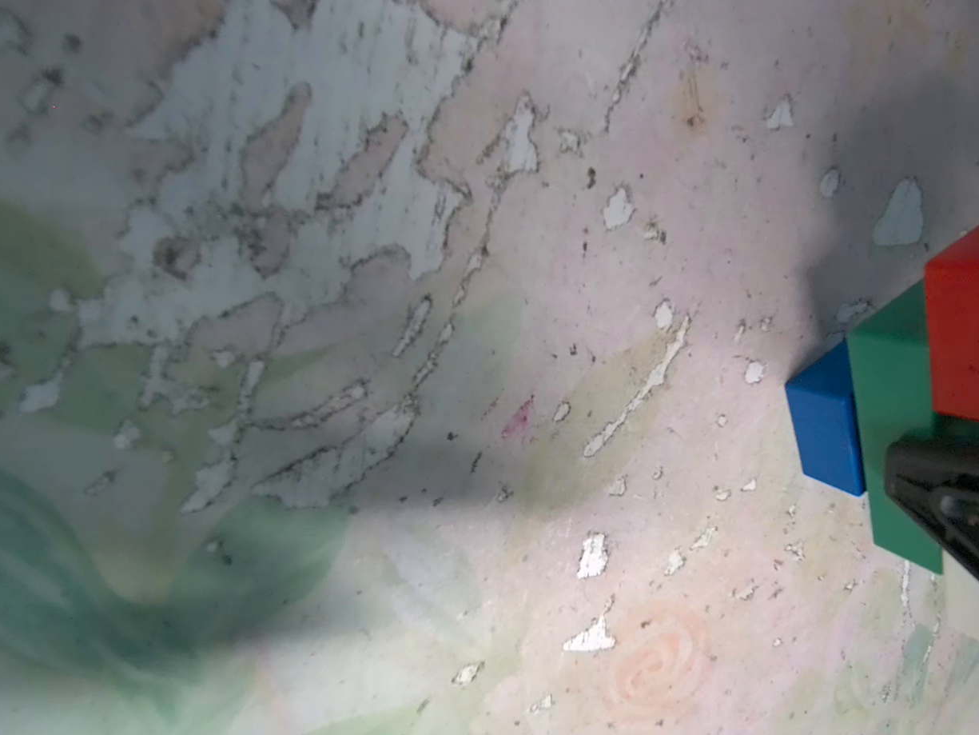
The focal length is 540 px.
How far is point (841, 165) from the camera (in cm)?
13.8
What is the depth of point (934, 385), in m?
0.110
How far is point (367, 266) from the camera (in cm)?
9.7
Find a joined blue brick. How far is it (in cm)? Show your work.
Position in the image: (821, 393)
Edges: (815, 361), (832, 485)
Span in the image = √((832 − 815)² + (485 − 361)²) = 125 px
Physical span ≈ 3.4 cm
Depth = focal length × physical span / span in the image = 540 × 3.4 / 125 = 14.7 cm
